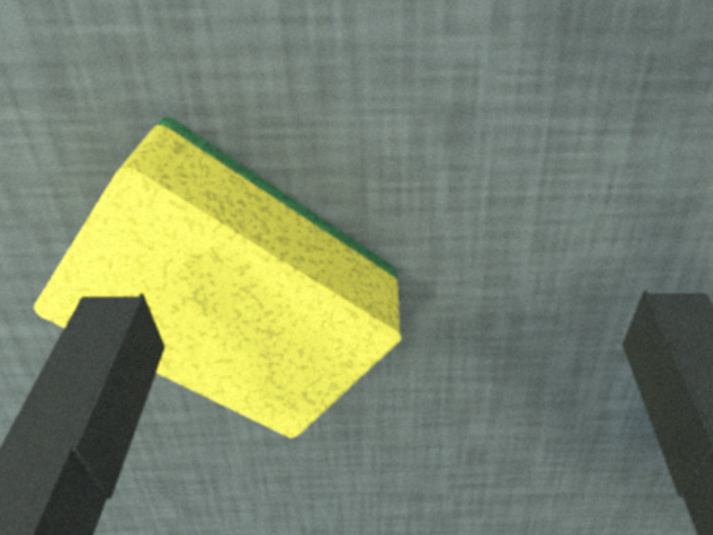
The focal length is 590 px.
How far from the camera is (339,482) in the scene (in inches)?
11.11

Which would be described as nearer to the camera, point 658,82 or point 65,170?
point 658,82

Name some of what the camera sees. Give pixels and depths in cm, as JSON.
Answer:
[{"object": "sponge", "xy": [232, 281], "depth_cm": 16.9}]

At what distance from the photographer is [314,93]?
178 millimetres

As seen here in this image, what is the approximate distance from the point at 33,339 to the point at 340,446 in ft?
0.433

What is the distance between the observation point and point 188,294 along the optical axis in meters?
0.172

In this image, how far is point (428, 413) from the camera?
0.255 meters

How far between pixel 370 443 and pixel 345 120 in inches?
5.91

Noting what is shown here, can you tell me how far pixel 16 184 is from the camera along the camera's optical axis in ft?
0.648

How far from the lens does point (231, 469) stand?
278 millimetres

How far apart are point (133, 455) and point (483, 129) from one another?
20.9 cm

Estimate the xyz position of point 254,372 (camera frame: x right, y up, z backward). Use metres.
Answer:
(-0.032, -0.033, -0.189)

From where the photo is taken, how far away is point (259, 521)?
0.986 feet

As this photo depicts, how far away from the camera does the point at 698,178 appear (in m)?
0.189

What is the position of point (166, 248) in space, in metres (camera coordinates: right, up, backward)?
(-0.051, 0.005, -0.163)

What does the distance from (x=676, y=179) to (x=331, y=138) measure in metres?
0.114
